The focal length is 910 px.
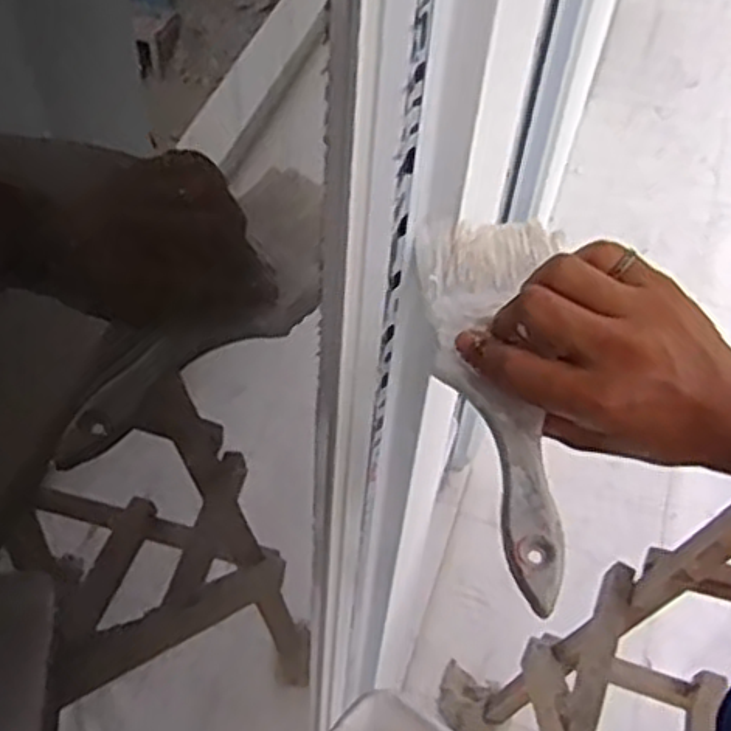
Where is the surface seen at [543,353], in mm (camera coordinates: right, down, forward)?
(81, -4, 433)

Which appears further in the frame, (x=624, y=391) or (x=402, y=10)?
(x=624, y=391)

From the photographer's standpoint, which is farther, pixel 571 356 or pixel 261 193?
pixel 261 193

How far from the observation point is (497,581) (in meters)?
2.15

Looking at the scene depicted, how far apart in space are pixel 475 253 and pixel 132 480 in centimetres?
131.3

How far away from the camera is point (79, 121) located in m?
2.15

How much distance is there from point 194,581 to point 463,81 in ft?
3.45

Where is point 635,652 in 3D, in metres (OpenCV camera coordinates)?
(0.618, 0.663, 2.095)

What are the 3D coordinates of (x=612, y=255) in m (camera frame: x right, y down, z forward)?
(0.114, -0.049, 0.447)

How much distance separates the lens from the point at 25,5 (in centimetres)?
198.8

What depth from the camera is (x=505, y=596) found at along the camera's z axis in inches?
84.26

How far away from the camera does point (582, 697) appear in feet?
3.93

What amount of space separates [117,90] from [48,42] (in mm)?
178

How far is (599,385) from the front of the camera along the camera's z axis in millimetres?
423

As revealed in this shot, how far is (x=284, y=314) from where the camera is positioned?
19.41 inches

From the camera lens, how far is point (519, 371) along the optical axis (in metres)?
0.43

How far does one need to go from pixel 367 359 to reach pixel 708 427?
162 mm

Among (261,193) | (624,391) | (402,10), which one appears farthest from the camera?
(261,193)

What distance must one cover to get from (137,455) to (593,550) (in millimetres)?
1218

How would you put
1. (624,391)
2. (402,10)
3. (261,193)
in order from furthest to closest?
(261,193) → (624,391) → (402,10)

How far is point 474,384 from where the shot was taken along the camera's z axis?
1.521 ft

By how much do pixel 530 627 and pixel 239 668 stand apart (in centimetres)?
68.5
